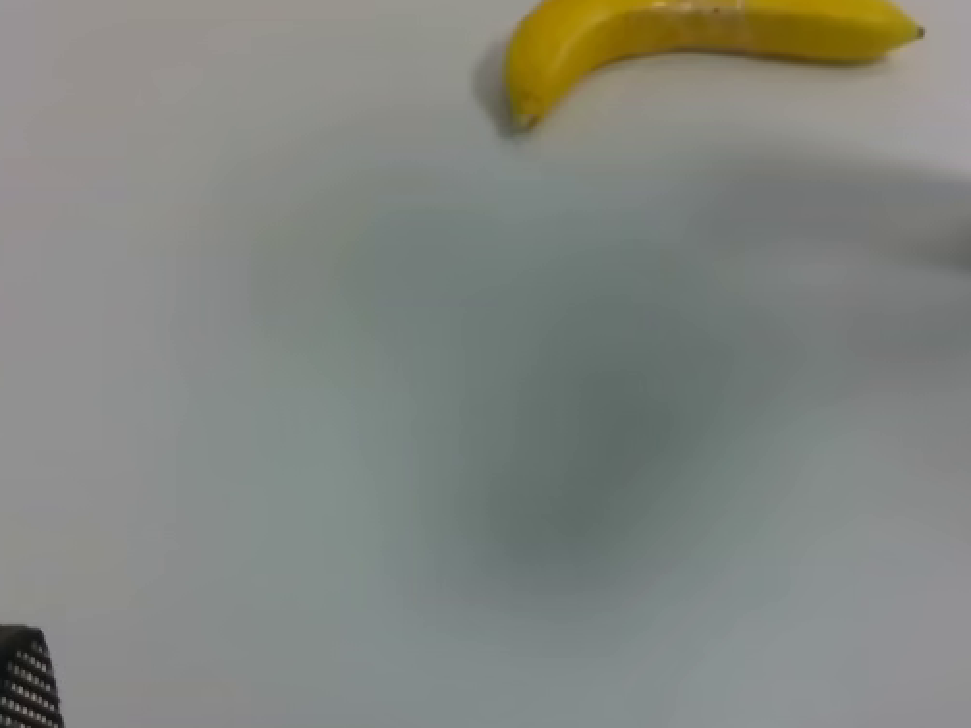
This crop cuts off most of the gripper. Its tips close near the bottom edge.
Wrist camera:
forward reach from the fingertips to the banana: 41.1 cm.
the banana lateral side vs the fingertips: Right.
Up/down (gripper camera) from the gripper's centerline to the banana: Up.
